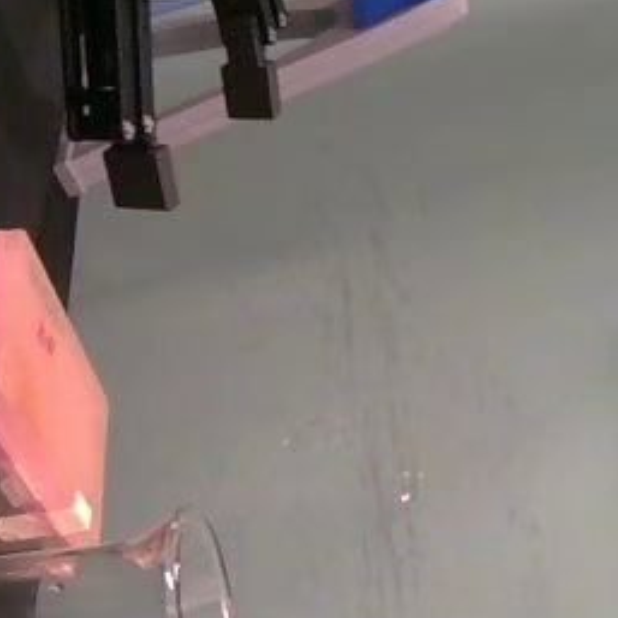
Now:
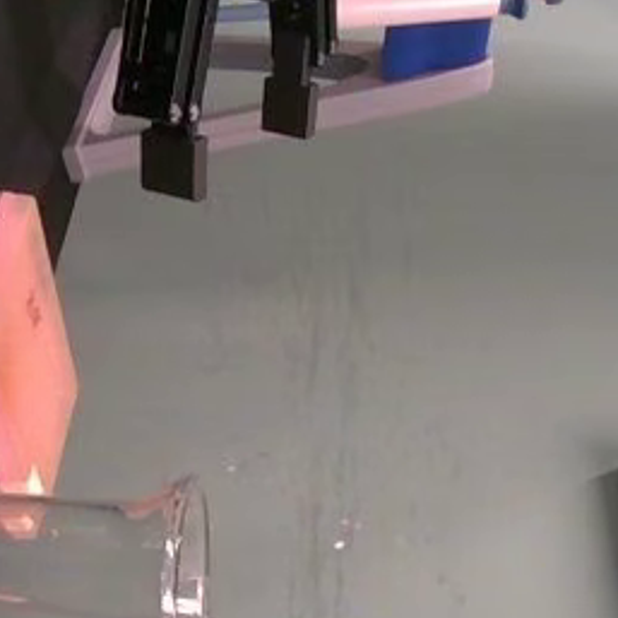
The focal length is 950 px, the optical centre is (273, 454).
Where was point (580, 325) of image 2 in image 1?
[610, 230]
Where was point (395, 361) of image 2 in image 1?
[428, 304]
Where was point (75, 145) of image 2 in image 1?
[65, 160]
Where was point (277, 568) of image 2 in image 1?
[348, 532]
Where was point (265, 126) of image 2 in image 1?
[231, 112]
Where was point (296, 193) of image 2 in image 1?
[299, 155]
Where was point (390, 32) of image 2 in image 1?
out of view
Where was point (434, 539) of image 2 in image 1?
[498, 475]
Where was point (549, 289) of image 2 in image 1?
[572, 200]
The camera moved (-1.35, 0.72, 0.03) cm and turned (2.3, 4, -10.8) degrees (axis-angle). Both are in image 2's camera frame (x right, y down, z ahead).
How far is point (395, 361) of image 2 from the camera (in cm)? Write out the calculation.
Same point in image 1: (428, 304)
Lens distortion: small
With the camera's turn undone = (428, 304) rotated by (-2.3, -4, 10.8) degrees = (382, 369)
Shift in x = 382 - 395 = -13 px
Pixels from centre = 382 - 273 = 109 px
Depth = (focal length * move right - pixels from centre * move ahead) / shift = (950 * (-1.35) - 109 * 0.03) / (-13) = (-1282.5 - 3.27) / (-13) = -1285.77 / (-13) = 98.9 cm
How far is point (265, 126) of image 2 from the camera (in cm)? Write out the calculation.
Same point in image 1: (231, 112)
Lens distortion: small
With the camera's turn undone = (231, 112) rotated by (-2.3, -4, 10.8) degrees = (226, 145)
Shift in x = 226 - 265 = -39 px
Pixels from centre = 226 - 273 = -47 px
Depth = (focal length * move right - pixels from centre * move ahead) / shift = (950 * (-1.35) - (-47) * 0.03) / (-39) = (-1282.5 - (-1.41)) / (-39) = -1281.09 / (-39) = 32.8 cm
